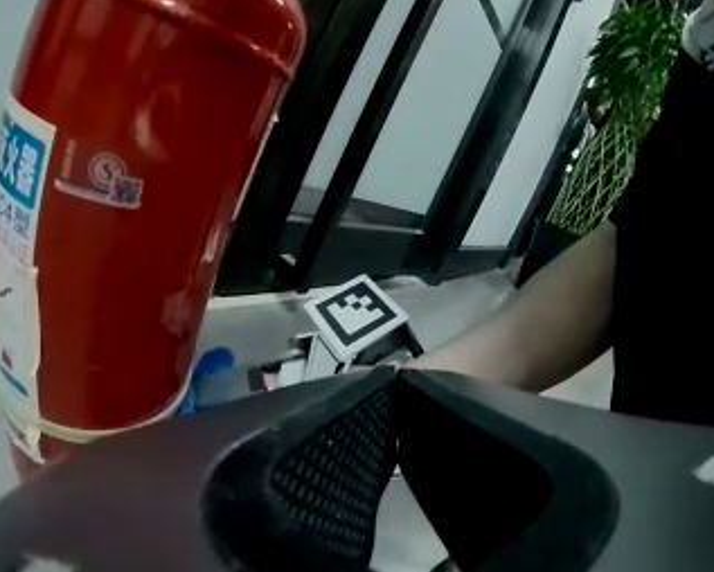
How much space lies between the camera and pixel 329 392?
0.305ft

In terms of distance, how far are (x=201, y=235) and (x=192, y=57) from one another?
0.077 metres

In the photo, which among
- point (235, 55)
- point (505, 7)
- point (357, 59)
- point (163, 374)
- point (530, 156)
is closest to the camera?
point (235, 55)

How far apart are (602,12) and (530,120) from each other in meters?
1.193

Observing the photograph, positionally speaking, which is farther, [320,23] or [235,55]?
[320,23]

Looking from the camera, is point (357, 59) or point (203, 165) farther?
point (357, 59)

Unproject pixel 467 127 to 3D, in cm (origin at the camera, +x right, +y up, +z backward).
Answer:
(36.2, 51.6, -99.4)

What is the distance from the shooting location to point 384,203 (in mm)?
880

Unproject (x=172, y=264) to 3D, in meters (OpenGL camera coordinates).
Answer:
(-0.081, 0.007, -0.143)

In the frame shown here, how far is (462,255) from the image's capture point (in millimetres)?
1362

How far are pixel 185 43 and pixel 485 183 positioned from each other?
1195 millimetres

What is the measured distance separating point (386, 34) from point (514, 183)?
47.95 inches

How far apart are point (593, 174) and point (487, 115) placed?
926mm

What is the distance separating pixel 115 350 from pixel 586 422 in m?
0.178

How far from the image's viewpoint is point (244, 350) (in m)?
0.535

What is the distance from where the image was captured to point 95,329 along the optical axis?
0.436 feet

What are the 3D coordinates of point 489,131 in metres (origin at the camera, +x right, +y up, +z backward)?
(0.469, 0.535, -1.054)

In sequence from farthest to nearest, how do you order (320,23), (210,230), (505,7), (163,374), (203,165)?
1. (505,7)
2. (320,23)
3. (163,374)
4. (210,230)
5. (203,165)

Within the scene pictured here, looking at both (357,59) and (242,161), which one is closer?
(242,161)

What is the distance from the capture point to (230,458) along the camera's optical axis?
2.62 inches

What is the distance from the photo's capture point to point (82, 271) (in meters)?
0.118

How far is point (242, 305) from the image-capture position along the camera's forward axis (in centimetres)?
62.1

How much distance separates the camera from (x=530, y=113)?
3.975ft
